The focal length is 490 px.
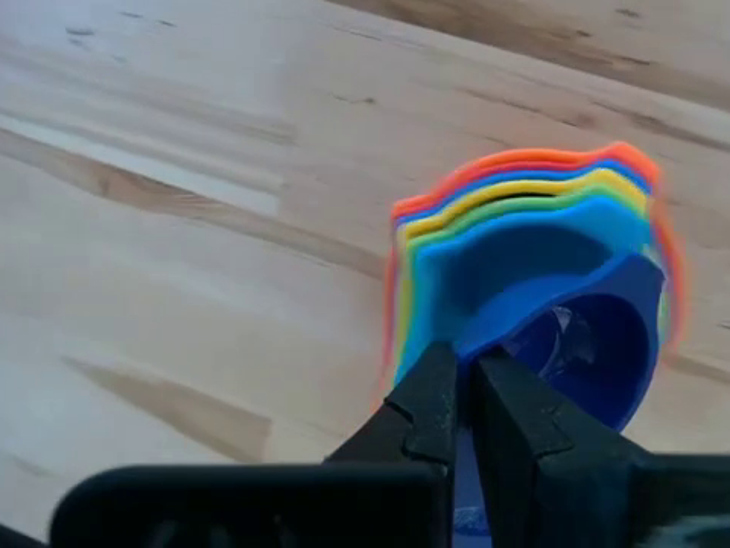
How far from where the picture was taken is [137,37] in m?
0.215

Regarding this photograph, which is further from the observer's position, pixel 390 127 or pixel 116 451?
pixel 116 451

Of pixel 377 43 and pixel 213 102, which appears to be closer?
pixel 377 43

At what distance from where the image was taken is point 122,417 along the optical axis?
26.6cm

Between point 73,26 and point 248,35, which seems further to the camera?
point 73,26

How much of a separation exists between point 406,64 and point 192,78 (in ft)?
0.299

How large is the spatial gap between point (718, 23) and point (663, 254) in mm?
80

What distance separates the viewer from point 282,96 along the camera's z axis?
0.203 metres

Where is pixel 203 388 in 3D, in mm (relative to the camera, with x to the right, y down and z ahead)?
(-78, 56, 247)

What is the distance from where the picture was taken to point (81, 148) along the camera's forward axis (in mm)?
236

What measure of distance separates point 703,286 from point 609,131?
0.068 metres

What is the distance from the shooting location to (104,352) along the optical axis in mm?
259

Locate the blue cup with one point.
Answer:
(558, 311)

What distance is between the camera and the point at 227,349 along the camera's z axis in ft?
0.780

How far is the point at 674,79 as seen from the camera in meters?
0.160

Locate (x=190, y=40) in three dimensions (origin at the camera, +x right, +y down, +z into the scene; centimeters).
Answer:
(-7.0, -9.5, 20.9)

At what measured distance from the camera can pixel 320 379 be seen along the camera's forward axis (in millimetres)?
227

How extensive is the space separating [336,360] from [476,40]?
0.467ft
